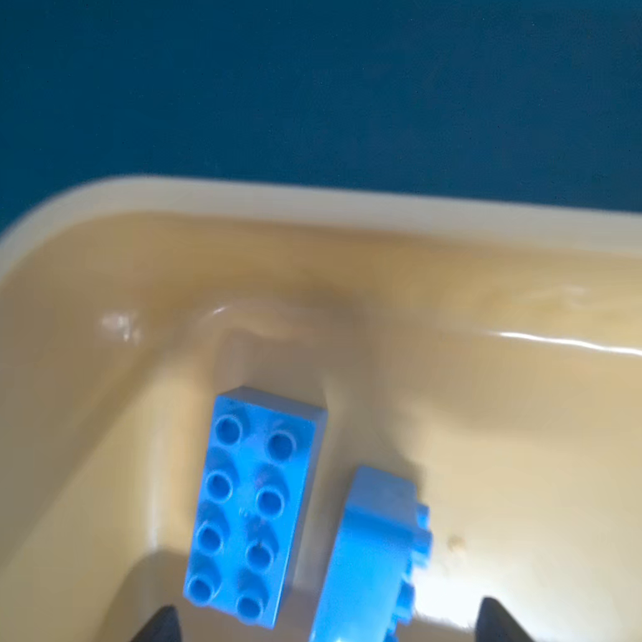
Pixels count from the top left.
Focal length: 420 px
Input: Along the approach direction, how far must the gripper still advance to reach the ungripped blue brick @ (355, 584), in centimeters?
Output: About 1.2 centimeters
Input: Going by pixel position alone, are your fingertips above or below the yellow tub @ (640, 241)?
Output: Below
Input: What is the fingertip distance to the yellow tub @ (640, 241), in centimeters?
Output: About 9.1 centimeters
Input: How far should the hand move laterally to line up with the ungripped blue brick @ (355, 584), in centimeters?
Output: 0.9 centimeters right
